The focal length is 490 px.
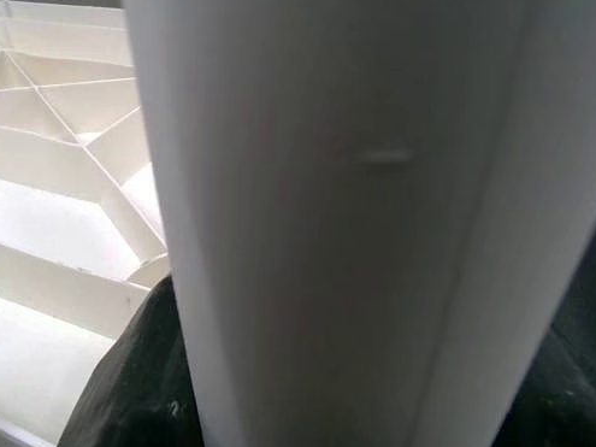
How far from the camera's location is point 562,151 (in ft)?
0.169

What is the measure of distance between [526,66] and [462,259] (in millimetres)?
21

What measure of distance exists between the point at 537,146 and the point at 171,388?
4.9 cm

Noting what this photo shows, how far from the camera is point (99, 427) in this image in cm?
5.5

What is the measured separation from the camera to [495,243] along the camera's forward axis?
0.055 m

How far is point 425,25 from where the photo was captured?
4.3cm

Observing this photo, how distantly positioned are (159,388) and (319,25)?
45 mm

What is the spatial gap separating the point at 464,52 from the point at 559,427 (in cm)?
4.4

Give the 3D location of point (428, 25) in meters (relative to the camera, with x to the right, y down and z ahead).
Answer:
(0.011, -0.017, 0.043)

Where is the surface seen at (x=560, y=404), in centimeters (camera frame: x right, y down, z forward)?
(3.1, 2.1, 5.9)

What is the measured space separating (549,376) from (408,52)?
44 millimetres

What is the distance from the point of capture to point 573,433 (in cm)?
5.8

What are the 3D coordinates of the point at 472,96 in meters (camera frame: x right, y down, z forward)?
(0.016, -0.012, 0.046)

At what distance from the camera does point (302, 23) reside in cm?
4.4

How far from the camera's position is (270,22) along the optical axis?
0.044 meters

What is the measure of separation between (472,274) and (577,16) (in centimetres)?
2.8

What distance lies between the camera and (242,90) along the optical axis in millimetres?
48

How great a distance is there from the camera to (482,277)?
0.057 meters
